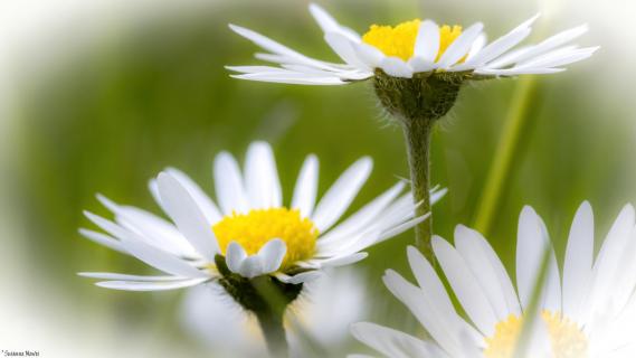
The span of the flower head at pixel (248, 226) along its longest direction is 1.0 inches.
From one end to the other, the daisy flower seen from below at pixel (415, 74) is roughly 0.9 inches.
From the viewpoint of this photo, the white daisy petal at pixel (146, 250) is 3.1 inches away.
